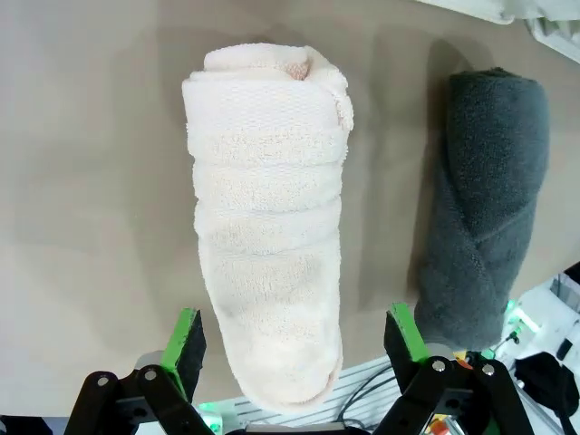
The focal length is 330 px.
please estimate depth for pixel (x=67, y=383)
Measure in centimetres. 20.6 centimetres
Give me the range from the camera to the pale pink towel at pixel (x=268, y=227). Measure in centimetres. 14.1 centimetres
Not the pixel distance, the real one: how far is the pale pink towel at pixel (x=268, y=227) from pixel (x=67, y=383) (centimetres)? 22.9 centimetres
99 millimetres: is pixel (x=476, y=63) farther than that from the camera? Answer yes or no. yes
